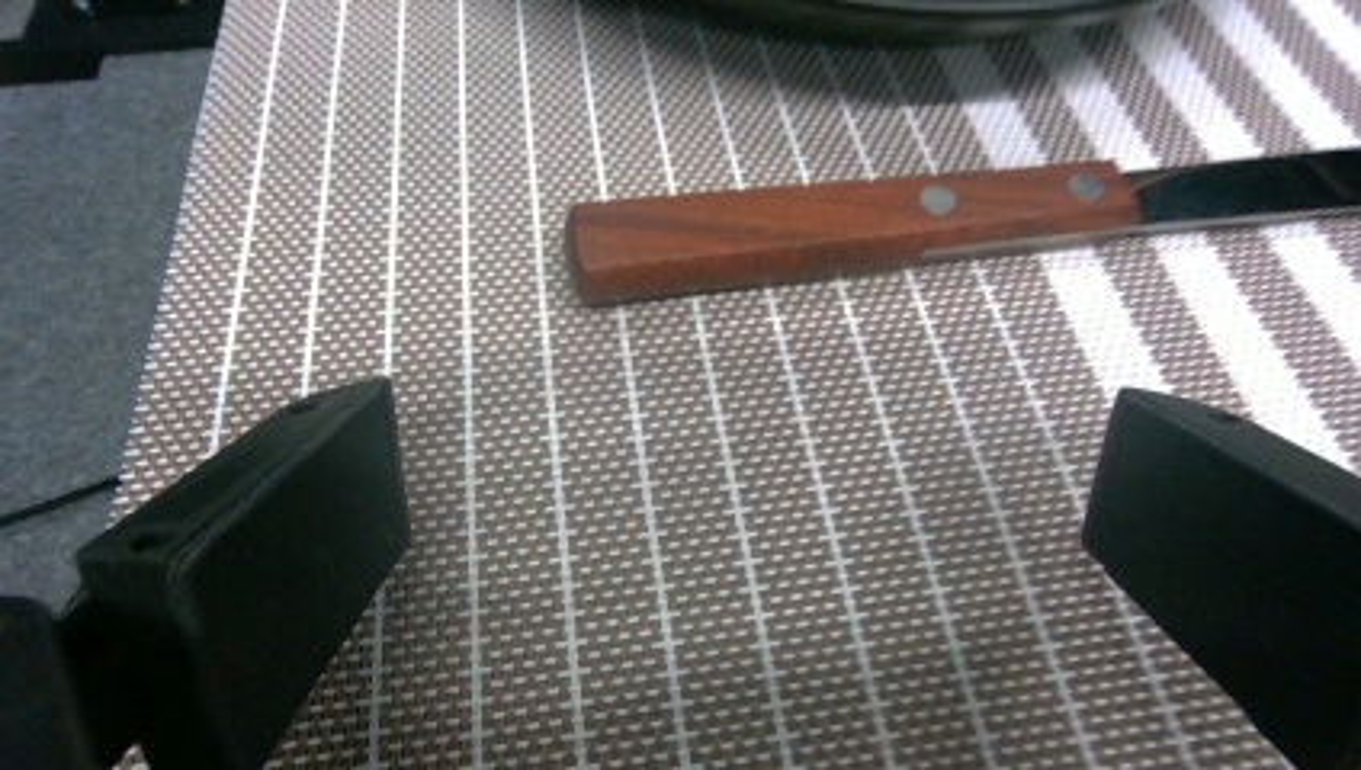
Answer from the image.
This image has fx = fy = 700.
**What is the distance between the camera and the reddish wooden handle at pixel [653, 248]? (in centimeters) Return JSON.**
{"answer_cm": 11.1}

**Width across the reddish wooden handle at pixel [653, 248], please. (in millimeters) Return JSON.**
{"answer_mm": 15}

